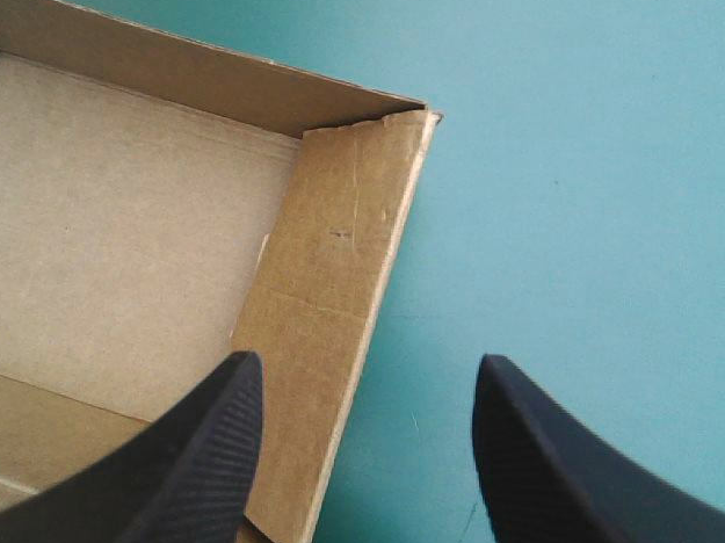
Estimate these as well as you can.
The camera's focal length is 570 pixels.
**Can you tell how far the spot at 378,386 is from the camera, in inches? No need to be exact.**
12 inches, roughly.

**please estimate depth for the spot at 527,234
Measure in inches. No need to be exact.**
The camera is 13 inches from the spot at 527,234.

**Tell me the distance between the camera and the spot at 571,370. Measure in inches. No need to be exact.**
12 inches or so.

